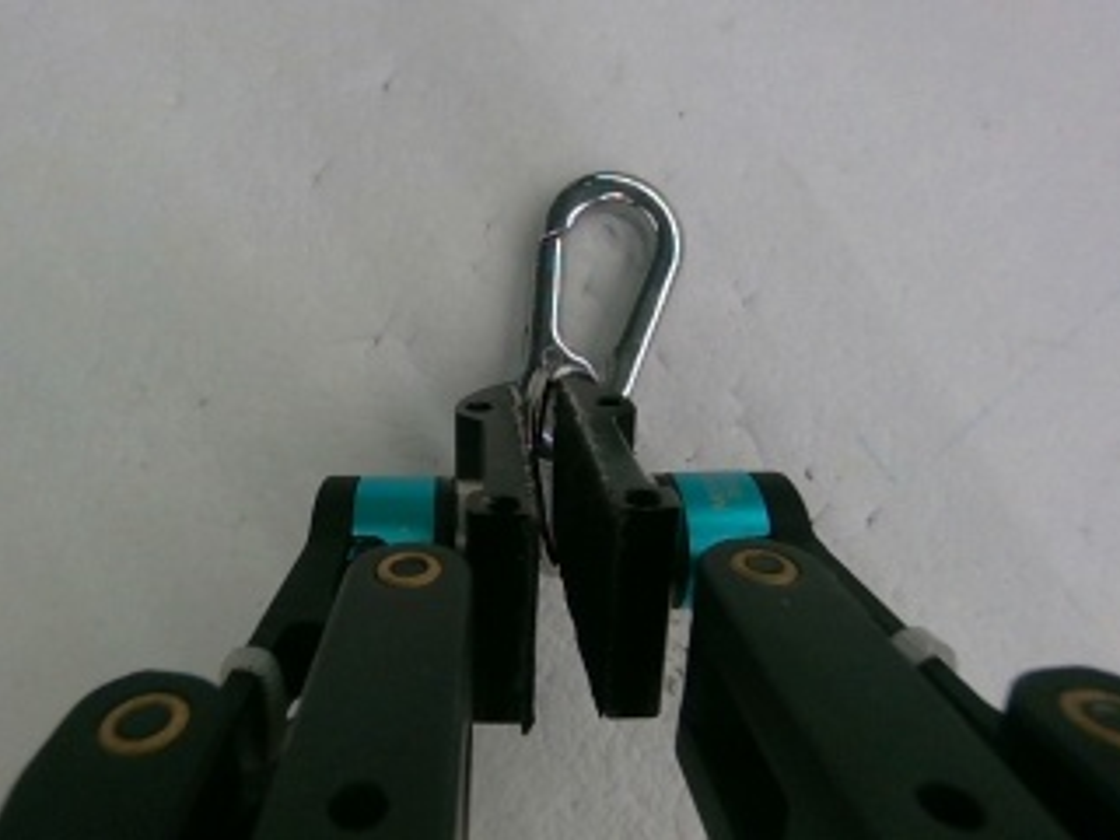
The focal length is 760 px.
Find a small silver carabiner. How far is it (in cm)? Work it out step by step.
Pixel: (610, 187)
Endpoints: (535, 297), (660, 315)
Span in the image = sqrt((660 - 535)^2 + (315 - 297)^2) = 126 px
Real span: about 2.0 cm
Distance = focal length * real span / span in the image = 760 * 2.0 / 126 = 12.1 cm
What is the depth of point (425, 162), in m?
0.12
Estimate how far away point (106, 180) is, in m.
0.12
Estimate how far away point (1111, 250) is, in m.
0.13
